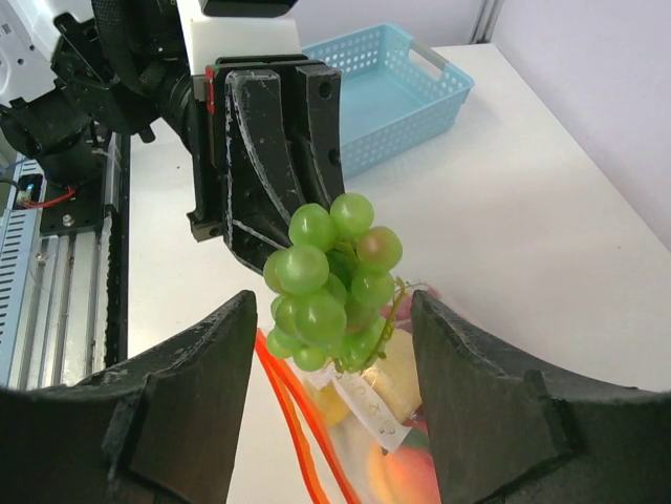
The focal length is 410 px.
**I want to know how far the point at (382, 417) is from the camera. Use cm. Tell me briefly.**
The depth of the point at (382, 417) is 31.0 cm.

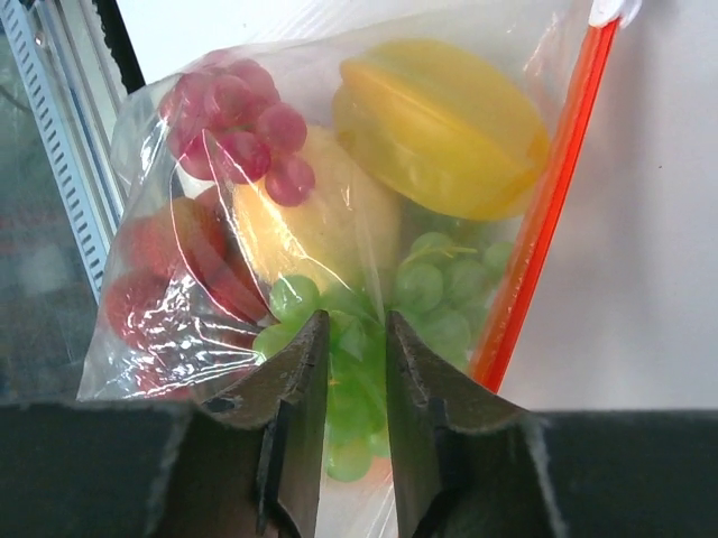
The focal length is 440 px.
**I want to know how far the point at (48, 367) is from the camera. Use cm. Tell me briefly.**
The depth of the point at (48, 367) is 45.1 cm.

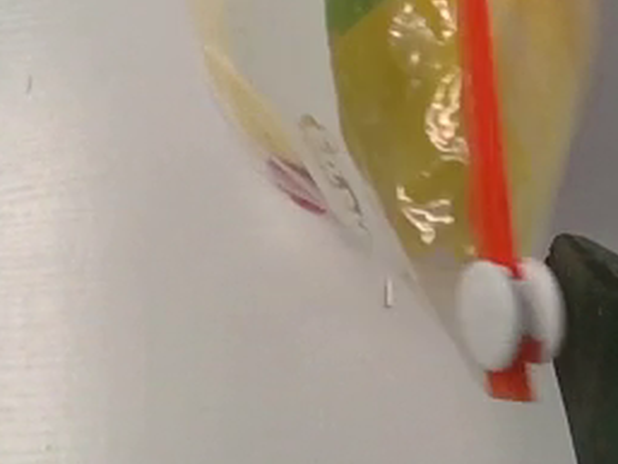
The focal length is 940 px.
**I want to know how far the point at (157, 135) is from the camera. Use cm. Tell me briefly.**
The depth of the point at (157, 135) is 36.5 cm.

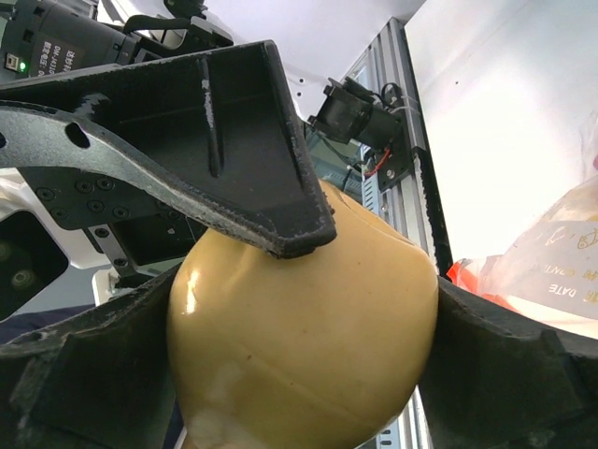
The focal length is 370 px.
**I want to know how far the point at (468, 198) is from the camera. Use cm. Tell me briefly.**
The depth of the point at (468, 198) is 43.4 cm.

